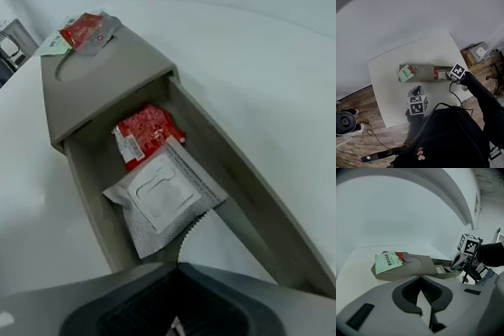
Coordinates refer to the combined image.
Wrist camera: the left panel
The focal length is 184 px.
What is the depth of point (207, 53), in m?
0.233
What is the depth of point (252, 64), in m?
0.213
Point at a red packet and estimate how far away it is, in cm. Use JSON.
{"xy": [145, 134], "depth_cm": 16.9}
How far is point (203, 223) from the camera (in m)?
0.133
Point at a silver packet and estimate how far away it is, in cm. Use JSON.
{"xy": [160, 191], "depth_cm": 14.7}
